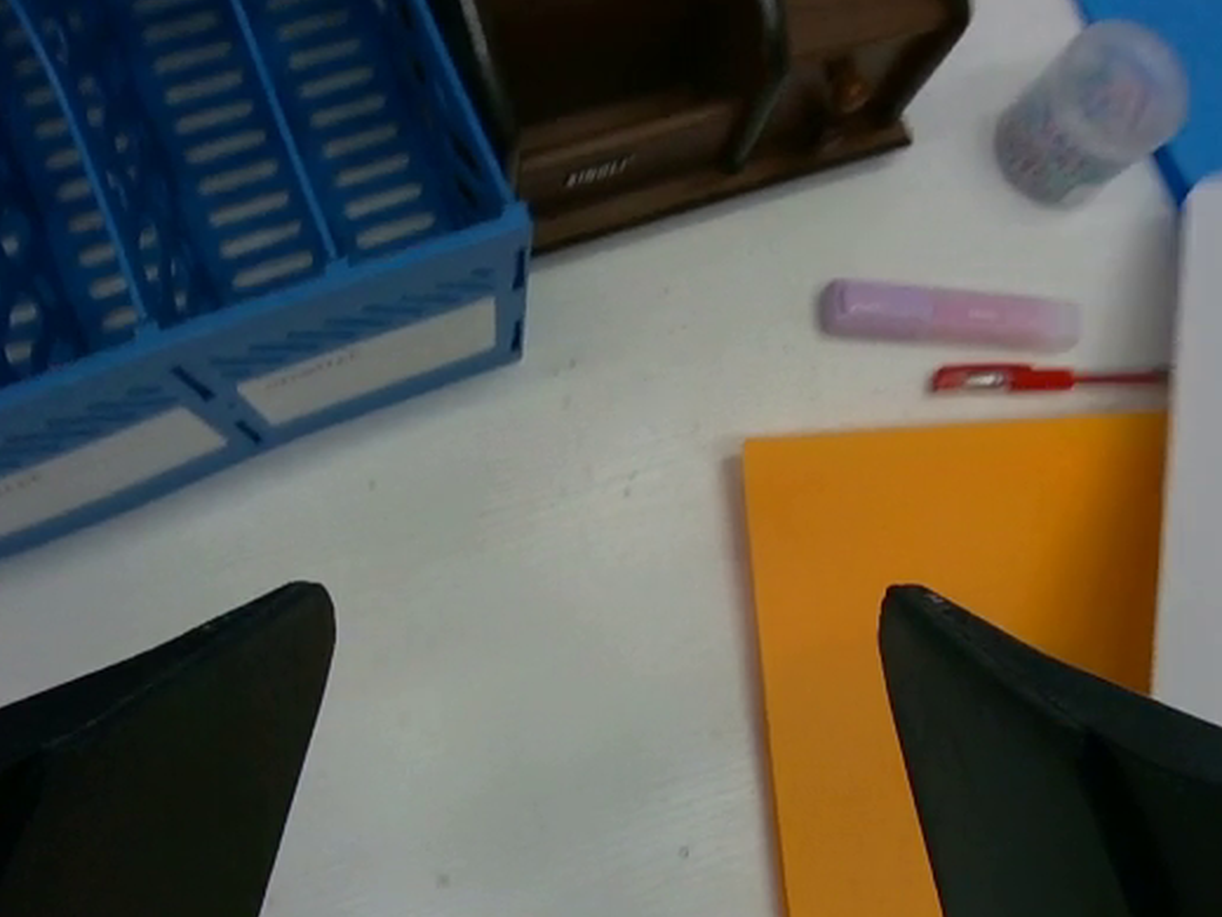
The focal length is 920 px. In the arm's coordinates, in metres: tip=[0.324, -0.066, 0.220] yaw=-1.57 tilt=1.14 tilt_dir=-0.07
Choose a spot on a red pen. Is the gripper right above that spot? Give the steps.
Red pen: at (957, 377)
Spot straight below the gripper: (547, 685)
Error right in the picture ≈ 0.175 m
Error up in the picture ≈ 0.130 m
Picture right, in the arm's axes = (cos(yaw), sin(yaw)) = (cos(-1.57), sin(-1.57)) = (0.001, -1.000)
Picture up, in the arm's axes = (-sin(yaw), cos(yaw)) = (1.000, 0.001)
Move = error right · picture right + error up · picture up = 0.175 · (0.001, -1.000) + 0.130 · (1.000, 0.001) = (0.130, -0.175) m
Target = tip + move = (0.324, -0.066) + (0.130, -0.175) = (0.454, -0.241) m
Distance to move = √(0.130² + (-0.175)²) = 0.218 m
Lined up (within 0.02 m)? 0.218 ≥ 0.02, so no
